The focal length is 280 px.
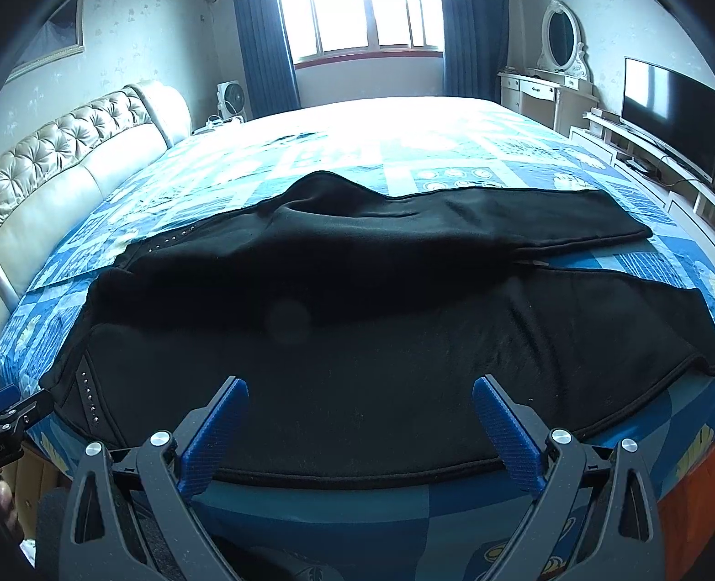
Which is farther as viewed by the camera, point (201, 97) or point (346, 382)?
point (201, 97)

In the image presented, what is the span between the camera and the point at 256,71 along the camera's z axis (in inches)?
86.04

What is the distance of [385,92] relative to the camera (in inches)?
96.40

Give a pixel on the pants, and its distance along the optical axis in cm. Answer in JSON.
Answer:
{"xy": [381, 337], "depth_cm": 19.2}

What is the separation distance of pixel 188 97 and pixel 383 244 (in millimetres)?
2690

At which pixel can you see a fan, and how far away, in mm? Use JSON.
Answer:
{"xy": [230, 100], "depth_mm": 2052}

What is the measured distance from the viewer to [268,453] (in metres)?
0.139

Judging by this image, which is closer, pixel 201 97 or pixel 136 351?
pixel 136 351

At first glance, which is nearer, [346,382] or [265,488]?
[265,488]

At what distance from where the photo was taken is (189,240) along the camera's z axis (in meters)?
0.329

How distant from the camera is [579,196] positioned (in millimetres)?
327

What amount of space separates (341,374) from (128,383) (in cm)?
19.1

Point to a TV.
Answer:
(669, 118)

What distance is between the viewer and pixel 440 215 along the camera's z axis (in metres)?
0.291

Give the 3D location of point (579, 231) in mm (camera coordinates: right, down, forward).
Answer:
(274, -77, 259)

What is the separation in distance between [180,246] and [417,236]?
23.3 centimetres

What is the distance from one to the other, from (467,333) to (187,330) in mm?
226

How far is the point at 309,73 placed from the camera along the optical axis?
7.658 ft

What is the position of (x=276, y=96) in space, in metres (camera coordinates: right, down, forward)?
(-0.872, -2.104, 2.392)

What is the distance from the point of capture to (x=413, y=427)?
0.472ft
